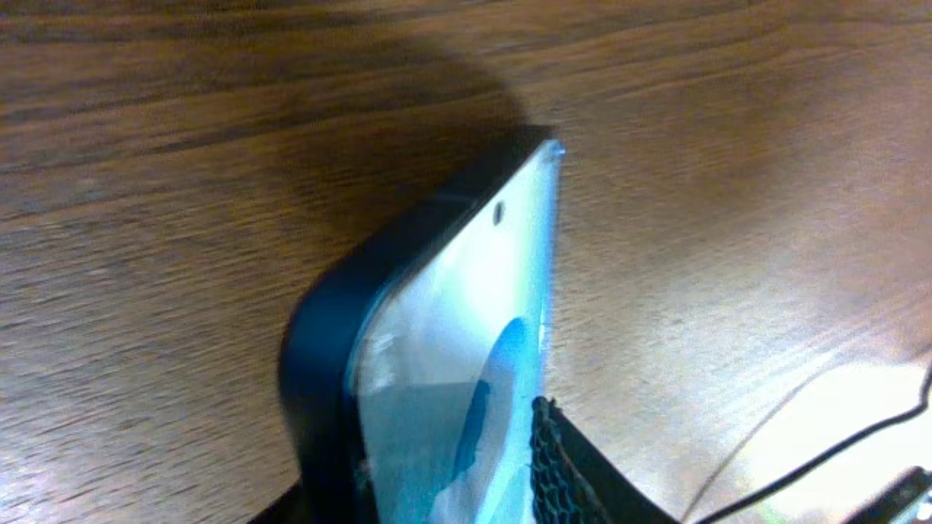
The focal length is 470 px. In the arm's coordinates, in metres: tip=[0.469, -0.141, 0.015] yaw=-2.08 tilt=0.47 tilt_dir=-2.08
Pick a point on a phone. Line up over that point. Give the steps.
Phone: at (468, 318)
Spot straight below the gripper: (462, 429)
Gap right in the picture ≈ 0.000 m
Gap up in the picture ≈ 0.029 m
Picture right, in the arm's axes = (cos(yaw), sin(yaw)) = (cos(-2.08), sin(-2.08)) = (-0.487, -0.873)
Picture up, in the arm's axes = (-sin(yaw), cos(yaw)) = (0.873, -0.487)
Move = gap right * picture right + gap up * picture up = 0.000 * (-0.487, -0.873) + 0.029 * (0.873, -0.487) = (0.025, -0.014) m
Target = tip + move = (0.469, -0.141) + (0.025, -0.014) = (0.494, -0.155) m
Length of the move = sqrt(0.025^2 + (-0.014)^2) = 0.029 m
Already lined up (within 0.02 m)? 0.029 >= 0.02, so no
